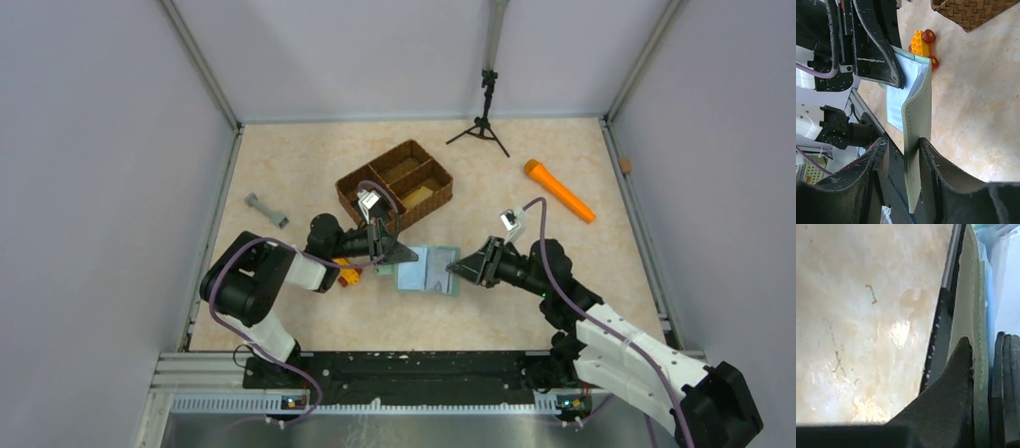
[request] How much more depth does the spot at 903,345 have than the spot at 809,377?
[reply] 9.7 cm.
[request] How much more depth does the spot at 897,339 have than the spot at 820,312?
[reply] 7.3 cm.
[request] How much more depth does the spot at 846,351 have than the spot at 953,404?
[reply] 22.4 cm.
[request] How far from the camera would you say the spot at 801,306 is?
[reply] 29.1 cm.
[request] I'd like to know the distance between the spot at 820,312 and the spot at 801,306.
[reply] 1.6 cm.
[request] The spot at 953,404 is how far from the spot at 846,351?
[reply] 22.9 cm.
